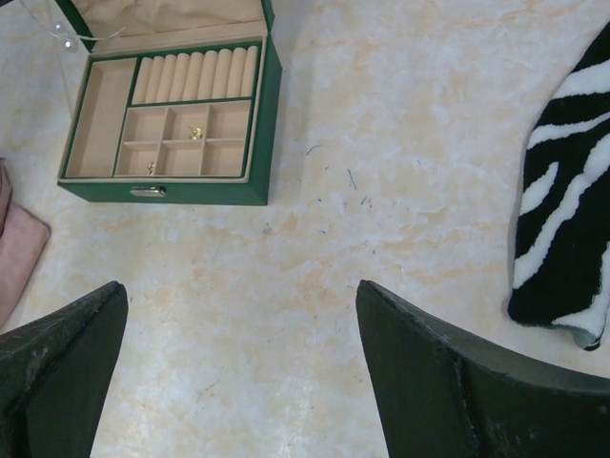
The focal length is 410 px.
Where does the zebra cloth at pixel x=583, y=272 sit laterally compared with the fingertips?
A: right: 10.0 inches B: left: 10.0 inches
A
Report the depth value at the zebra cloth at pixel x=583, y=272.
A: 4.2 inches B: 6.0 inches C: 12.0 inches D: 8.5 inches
C
